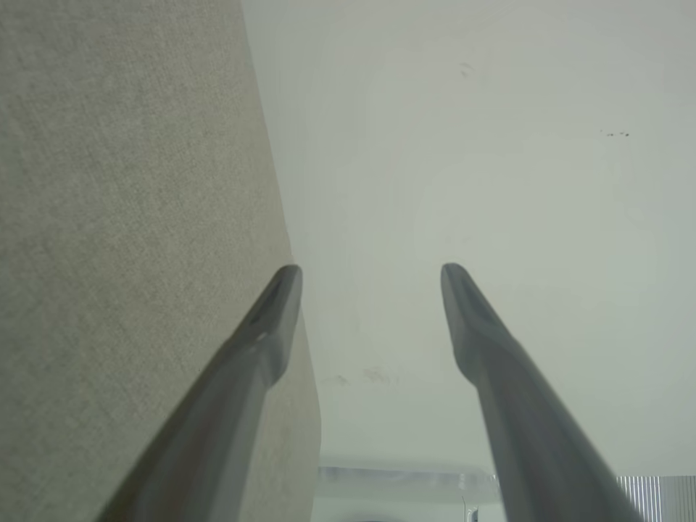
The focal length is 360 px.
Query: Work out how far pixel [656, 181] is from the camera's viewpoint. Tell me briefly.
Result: 54.7 centimeters, roughly.
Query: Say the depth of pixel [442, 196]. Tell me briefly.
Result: About 60.9 centimeters from the camera.
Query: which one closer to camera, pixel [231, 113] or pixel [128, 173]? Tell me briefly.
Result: Pixel [128, 173], I think.
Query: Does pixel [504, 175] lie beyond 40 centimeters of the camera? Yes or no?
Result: yes
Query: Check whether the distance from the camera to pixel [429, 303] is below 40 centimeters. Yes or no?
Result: no
